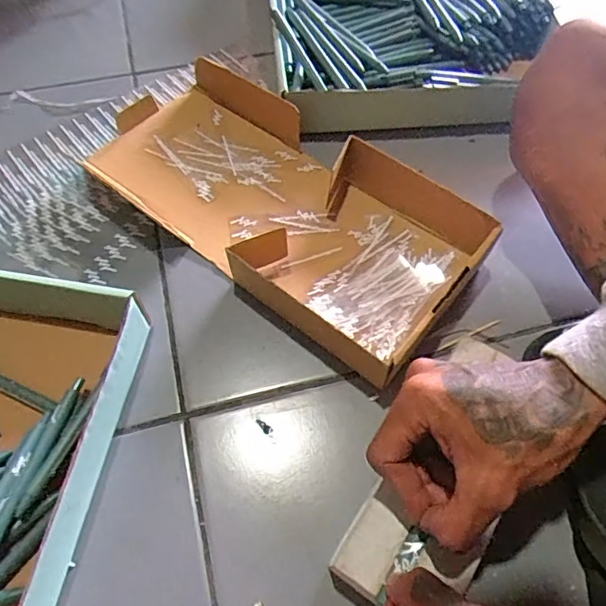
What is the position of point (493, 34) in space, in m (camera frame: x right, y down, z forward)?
(0.203, -0.285, 0.546)

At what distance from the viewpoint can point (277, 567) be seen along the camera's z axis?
0.338 metres

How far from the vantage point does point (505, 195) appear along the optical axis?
1.583 feet

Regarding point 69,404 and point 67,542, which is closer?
point 67,542

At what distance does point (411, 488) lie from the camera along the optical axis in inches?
11.47

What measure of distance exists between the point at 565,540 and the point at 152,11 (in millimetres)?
758

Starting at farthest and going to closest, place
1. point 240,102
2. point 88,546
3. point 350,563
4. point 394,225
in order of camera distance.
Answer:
point 240,102 → point 394,225 → point 88,546 → point 350,563

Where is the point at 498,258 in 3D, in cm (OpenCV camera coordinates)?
(17.0, -3.9, 44.8)

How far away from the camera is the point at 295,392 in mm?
397

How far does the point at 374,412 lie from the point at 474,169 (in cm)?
26.8

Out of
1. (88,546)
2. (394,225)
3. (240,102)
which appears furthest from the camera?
(240,102)

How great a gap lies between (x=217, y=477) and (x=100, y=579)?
0.309ft

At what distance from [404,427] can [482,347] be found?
118 millimetres

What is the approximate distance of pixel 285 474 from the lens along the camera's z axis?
36.8 cm

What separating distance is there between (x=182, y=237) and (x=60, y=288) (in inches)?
4.61

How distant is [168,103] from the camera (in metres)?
0.547

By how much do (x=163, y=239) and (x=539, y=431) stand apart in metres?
0.341

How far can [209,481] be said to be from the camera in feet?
1.191

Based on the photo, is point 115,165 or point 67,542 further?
point 115,165

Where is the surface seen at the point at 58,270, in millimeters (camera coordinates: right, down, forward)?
(-210, -28, 441)

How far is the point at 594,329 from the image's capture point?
27.0cm

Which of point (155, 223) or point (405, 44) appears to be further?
point (405, 44)

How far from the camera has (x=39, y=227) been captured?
466mm
